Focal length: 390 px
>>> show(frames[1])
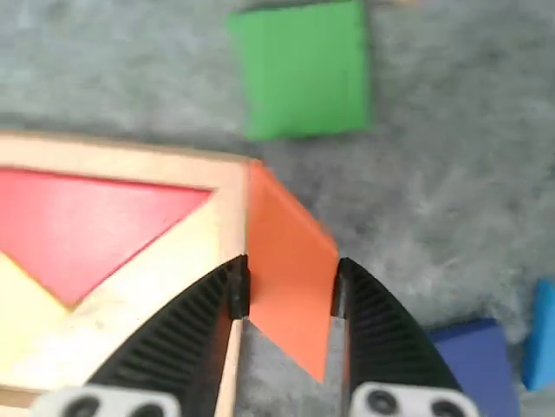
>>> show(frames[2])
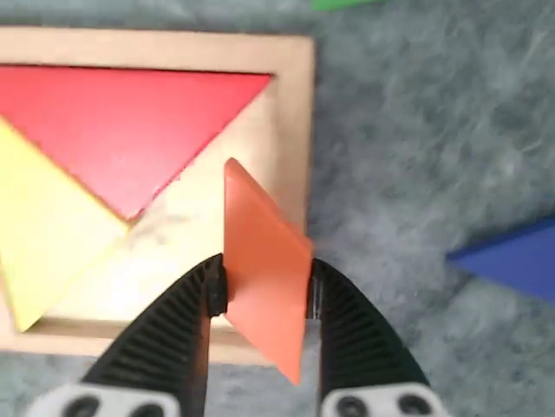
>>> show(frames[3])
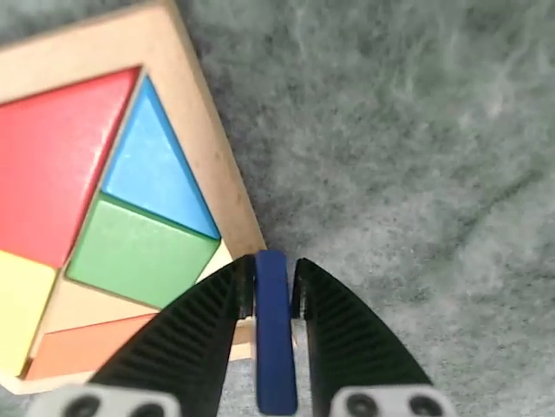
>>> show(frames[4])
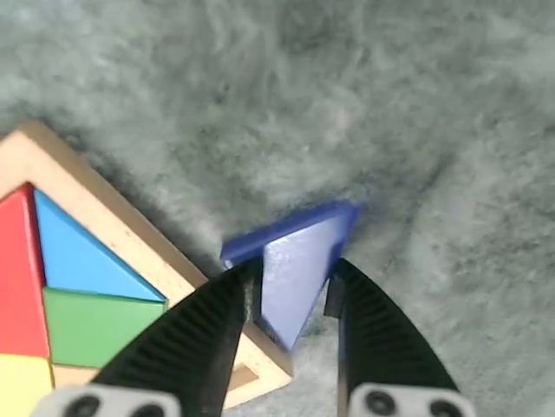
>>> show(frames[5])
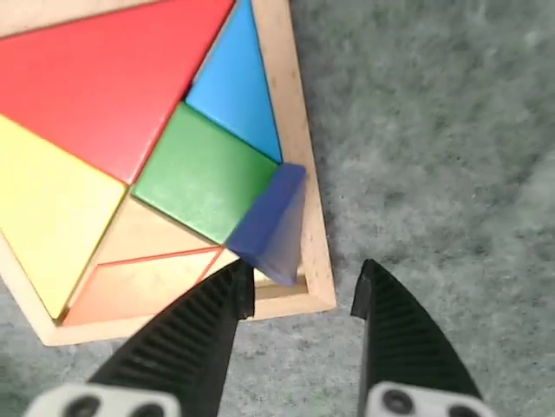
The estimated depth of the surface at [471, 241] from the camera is 14.7 centimetres.
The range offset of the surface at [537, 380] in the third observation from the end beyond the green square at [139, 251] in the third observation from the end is 6.0 centimetres.
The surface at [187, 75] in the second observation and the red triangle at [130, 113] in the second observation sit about 2.2 centimetres from each other.
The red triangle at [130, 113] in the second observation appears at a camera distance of 12.4 centimetres.
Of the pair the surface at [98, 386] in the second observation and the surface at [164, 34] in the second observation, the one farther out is the surface at [164, 34] in the second observation.
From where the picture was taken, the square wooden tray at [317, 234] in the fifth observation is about 14.4 centimetres away.
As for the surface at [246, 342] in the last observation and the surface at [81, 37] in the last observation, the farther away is the surface at [246, 342] in the last observation.
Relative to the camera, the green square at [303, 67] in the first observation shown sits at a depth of 11.6 centimetres.
